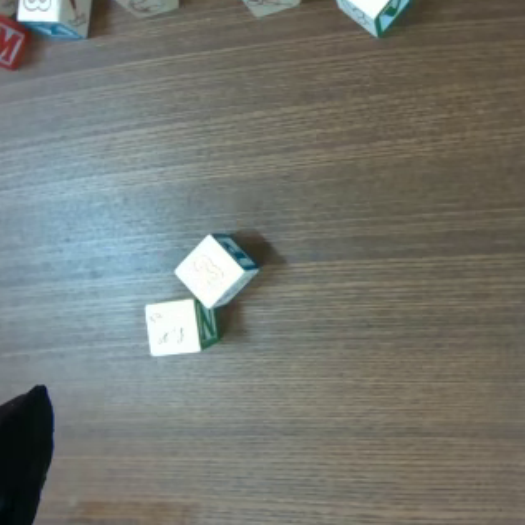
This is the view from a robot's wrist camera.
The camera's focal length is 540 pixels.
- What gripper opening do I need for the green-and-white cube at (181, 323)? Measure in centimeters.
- 3.7 centimeters.
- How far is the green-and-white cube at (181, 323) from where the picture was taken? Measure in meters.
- 0.297 meters.
